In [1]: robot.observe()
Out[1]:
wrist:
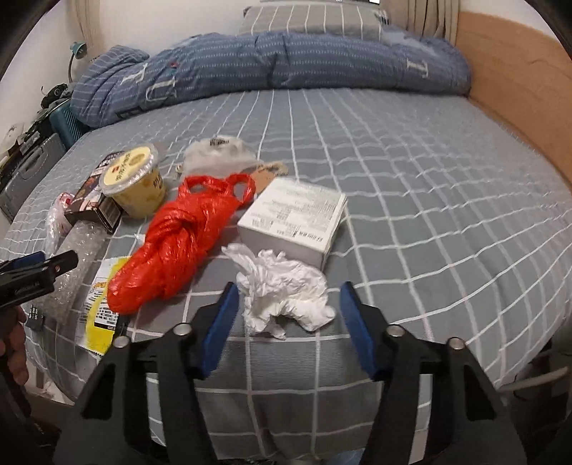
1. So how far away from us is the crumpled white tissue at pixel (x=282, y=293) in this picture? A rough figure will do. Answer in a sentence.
The camera is 138 mm from the crumpled white tissue at pixel (x=282, y=293).
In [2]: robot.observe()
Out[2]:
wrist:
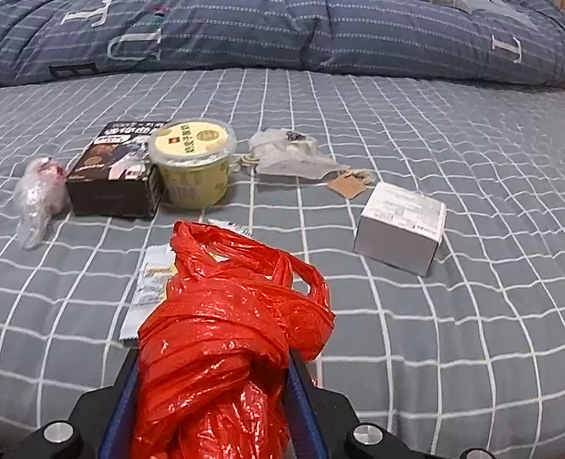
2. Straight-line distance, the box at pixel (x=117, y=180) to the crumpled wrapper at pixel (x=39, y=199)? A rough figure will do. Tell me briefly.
Close to 84 mm.
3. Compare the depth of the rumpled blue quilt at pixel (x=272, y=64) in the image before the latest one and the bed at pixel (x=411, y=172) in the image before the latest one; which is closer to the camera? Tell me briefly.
The bed, by the look of it.
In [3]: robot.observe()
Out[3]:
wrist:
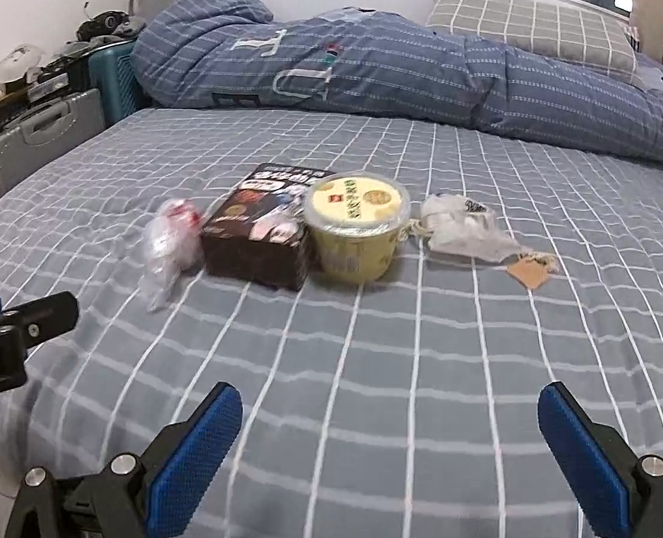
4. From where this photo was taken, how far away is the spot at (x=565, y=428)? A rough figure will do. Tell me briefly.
Close to 78 mm.
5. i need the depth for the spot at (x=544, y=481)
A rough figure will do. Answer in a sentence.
It's 151 mm away.
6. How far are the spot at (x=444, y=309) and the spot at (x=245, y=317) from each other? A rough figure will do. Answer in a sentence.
It's about 159 mm.
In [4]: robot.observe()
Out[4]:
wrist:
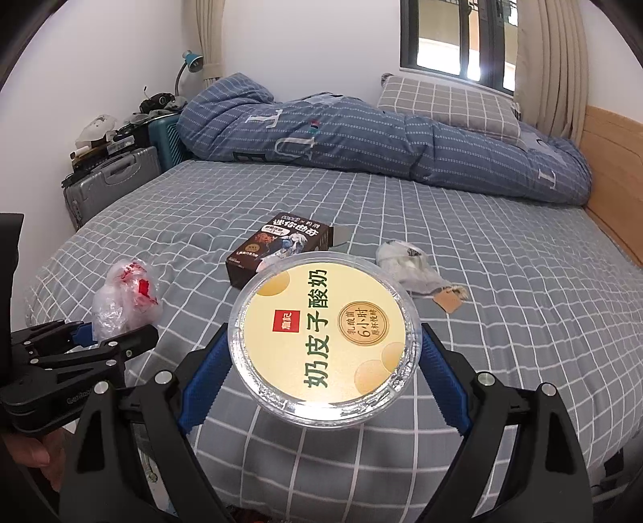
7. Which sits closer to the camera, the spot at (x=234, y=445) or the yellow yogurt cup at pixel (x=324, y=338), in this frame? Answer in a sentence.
The yellow yogurt cup at pixel (x=324, y=338) is in front.
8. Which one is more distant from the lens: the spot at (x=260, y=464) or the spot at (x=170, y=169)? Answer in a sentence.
The more distant is the spot at (x=170, y=169).
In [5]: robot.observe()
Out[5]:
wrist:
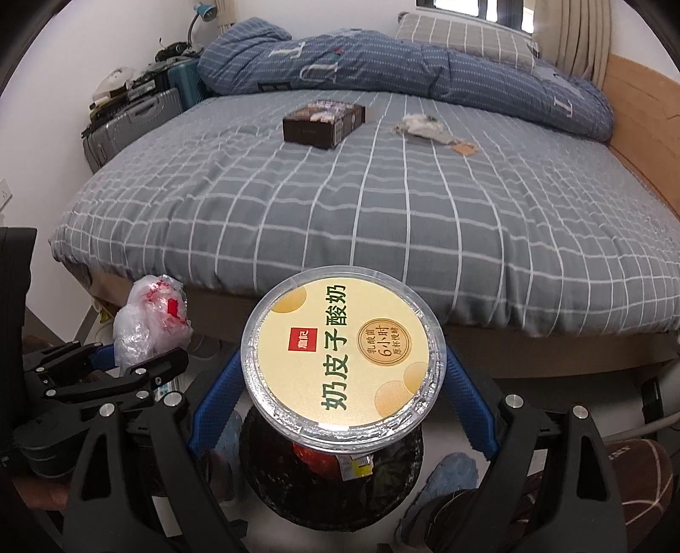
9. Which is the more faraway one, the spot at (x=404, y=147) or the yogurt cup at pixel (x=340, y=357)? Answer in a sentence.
The spot at (x=404, y=147) is the more distant one.
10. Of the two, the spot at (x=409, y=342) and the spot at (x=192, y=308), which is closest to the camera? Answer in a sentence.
The spot at (x=409, y=342) is in front.
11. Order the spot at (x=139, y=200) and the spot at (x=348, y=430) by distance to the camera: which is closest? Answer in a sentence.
The spot at (x=348, y=430) is closest.
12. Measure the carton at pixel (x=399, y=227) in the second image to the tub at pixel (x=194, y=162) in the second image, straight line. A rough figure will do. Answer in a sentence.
My estimate is 191 mm.
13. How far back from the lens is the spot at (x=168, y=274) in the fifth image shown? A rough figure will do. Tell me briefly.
Approximately 280 mm.
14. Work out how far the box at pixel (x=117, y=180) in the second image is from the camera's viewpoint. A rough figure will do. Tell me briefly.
Around 346 mm.
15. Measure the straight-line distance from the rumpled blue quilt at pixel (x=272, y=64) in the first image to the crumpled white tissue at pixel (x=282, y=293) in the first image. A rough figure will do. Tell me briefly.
723 mm
